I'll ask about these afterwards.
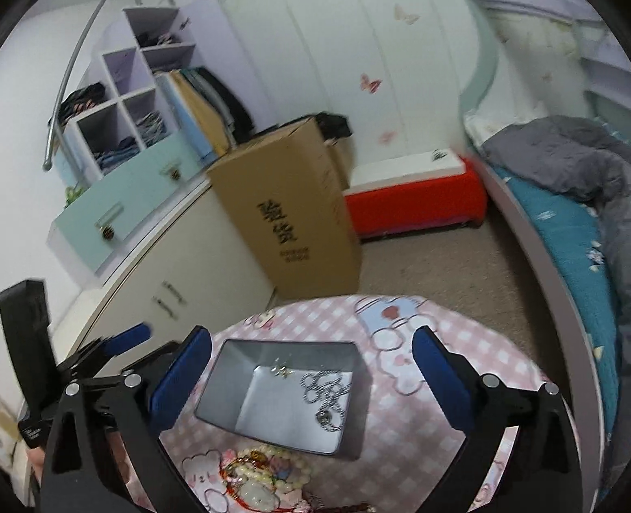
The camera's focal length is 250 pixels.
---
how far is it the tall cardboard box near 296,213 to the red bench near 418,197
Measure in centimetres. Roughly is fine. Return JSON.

{"answer_cm": 65}

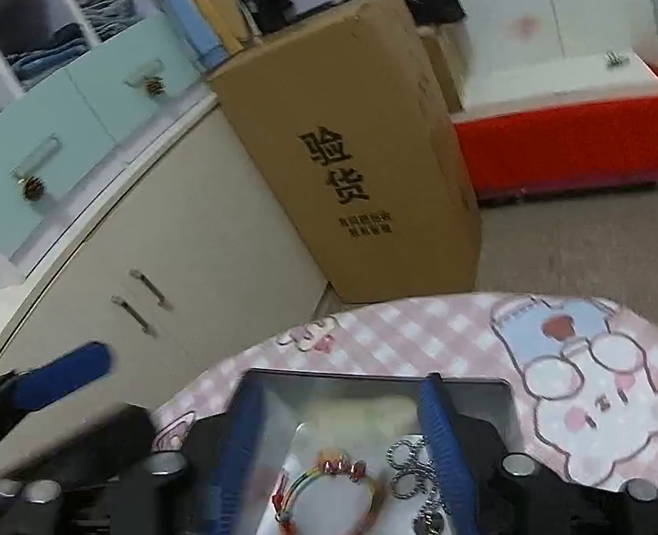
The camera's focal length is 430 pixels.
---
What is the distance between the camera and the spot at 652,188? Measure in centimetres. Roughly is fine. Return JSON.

{"answer_cm": 111}

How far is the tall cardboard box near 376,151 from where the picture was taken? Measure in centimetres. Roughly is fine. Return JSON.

{"answer_cm": 96}

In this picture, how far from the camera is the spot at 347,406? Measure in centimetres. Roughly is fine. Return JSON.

{"answer_cm": 22}

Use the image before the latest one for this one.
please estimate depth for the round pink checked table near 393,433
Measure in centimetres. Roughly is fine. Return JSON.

{"answer_cm": 17}

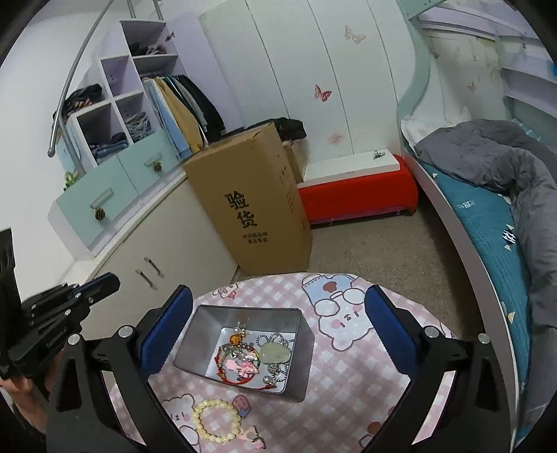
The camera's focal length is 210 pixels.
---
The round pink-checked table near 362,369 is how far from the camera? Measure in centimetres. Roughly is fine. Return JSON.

{"answer_cm": 19}

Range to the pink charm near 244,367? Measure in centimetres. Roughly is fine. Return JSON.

{"answer_cm": 23}

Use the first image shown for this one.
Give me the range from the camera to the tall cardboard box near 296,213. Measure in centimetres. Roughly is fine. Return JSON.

{"answer_cm": 102}

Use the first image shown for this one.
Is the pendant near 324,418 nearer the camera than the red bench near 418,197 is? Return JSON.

{"answer": true}

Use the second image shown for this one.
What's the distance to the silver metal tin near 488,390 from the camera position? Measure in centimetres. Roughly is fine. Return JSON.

{"answer_cm": 16}

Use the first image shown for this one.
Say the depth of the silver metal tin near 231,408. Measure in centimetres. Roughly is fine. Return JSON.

{"answer_cm": 22}

